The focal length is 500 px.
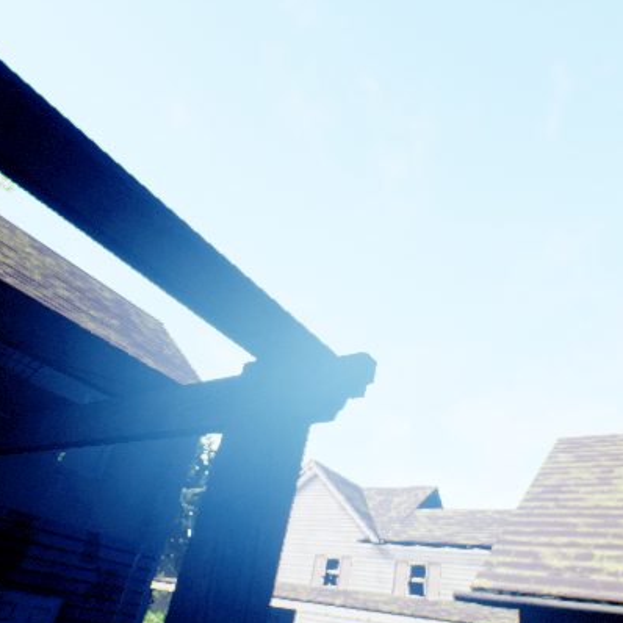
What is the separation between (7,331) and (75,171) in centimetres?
84

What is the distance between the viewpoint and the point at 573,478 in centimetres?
936

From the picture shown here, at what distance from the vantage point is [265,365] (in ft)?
4.61

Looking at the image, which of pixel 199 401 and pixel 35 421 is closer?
pixel 199 401

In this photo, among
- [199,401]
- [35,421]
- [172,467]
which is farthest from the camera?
[172,467]

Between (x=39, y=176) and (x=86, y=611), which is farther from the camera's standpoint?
(x=86, y=611)

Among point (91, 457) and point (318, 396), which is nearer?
point (318, 396)

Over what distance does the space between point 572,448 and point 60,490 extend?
36.9 ft

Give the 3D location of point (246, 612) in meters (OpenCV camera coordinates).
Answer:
(-0.14, 0.68, 1.08)

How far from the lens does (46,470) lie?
10.1 m

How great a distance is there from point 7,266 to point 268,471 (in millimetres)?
12467

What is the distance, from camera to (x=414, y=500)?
27893mm

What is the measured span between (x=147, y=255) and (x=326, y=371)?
1.66 ft

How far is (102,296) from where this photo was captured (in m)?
16.0

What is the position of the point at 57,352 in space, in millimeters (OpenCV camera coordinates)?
(-840, 153, 1779)

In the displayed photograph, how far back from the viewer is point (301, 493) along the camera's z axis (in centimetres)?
2891

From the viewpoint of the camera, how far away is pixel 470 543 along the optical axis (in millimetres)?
20993

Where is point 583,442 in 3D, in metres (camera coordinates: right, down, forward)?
(6.69, 3.23, 11.37)

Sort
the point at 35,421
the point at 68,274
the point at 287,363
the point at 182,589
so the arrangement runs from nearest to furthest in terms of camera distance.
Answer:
the point at 182,589 → the point at 287,363 → the point at 35,421 → the point at 68,274

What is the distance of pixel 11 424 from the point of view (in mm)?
2380

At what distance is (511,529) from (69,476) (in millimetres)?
8633

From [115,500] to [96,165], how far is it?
37.5 ft

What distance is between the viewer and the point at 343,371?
4.20ft
